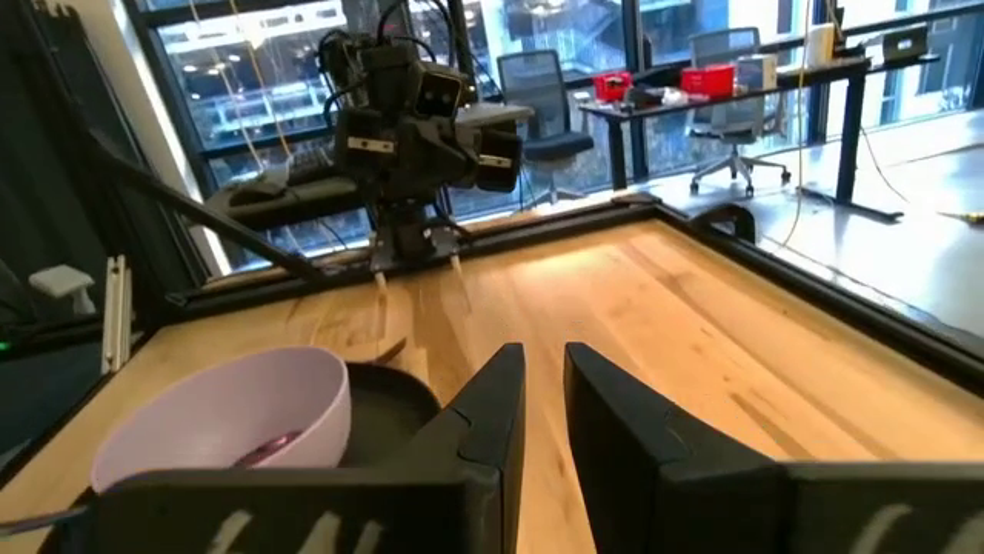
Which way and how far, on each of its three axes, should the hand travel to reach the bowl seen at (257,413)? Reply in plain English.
Roughly 19.6 cm left, 17.2 cm down and 21.8 cm forward.
